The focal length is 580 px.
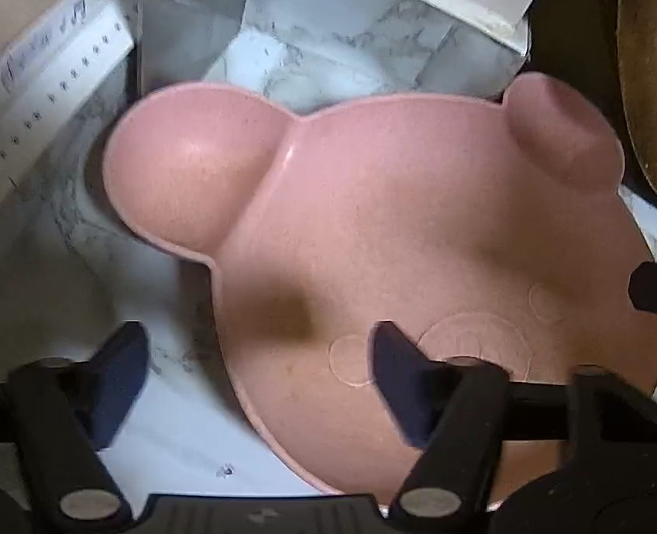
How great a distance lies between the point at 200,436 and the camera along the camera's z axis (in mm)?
177

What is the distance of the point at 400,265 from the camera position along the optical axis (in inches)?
8.79

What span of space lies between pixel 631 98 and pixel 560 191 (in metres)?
0.06

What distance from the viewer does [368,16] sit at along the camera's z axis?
0.24 meters

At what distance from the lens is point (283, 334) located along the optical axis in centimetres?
18.9

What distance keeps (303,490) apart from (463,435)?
0.11 meters

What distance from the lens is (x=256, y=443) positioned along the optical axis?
18.2cm

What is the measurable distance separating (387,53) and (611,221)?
0.429 feet

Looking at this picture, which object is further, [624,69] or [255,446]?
[624,69]

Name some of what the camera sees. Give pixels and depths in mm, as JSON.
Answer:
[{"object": "marble counter", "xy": [183, 422], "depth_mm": 177}]

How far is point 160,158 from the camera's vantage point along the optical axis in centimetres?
18.6

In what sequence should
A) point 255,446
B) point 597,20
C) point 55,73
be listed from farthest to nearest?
point 597,20, point 255,446, point 55,73

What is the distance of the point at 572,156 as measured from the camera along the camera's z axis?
0.843 feet

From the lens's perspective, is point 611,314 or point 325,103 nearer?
point 611,314

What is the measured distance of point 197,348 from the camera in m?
0.19

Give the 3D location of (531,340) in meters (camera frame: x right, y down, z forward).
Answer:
(0.083, 0.032, 0.228)

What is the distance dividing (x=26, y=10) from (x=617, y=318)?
246mm

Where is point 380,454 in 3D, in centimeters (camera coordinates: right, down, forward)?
(1.8, 6.1, 18.1)
